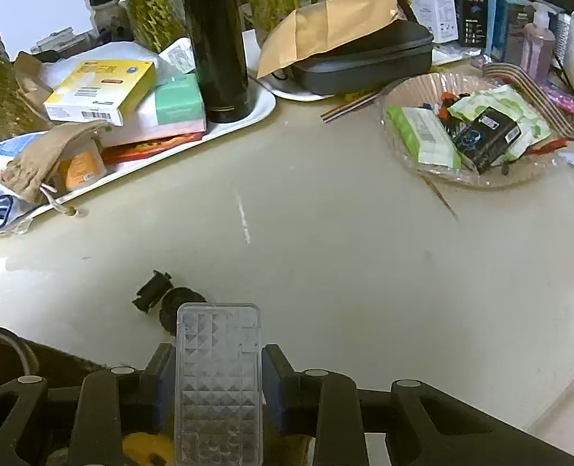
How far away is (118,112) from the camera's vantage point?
1.416 feet

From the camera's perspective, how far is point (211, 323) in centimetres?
12.8

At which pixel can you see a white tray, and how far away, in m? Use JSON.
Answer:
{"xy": [264, 110], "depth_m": 0.532}

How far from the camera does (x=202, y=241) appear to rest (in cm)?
40.3

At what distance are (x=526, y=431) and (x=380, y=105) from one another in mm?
401

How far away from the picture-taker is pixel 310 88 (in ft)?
1.77

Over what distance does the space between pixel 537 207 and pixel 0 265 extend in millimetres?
602

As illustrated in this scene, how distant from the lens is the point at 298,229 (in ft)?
1.33

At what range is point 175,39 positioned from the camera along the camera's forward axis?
1.834ft

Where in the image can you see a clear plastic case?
(219,347)

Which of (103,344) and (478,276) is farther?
(478,276)

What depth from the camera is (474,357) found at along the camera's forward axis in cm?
30.4

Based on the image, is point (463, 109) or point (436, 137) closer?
point (436, 137)

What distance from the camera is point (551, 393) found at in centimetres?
27.5

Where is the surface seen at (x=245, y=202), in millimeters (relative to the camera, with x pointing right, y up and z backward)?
(-42, 32, -437)

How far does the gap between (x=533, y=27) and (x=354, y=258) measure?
0.51 m

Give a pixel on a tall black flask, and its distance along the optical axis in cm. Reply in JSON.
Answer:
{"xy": [214, 43], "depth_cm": 46.5}

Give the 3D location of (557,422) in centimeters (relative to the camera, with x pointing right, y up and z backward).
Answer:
(22.2, -14.3, -26.1)

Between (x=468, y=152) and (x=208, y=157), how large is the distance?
300 mm

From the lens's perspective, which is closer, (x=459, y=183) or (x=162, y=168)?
(x=459, y=183)
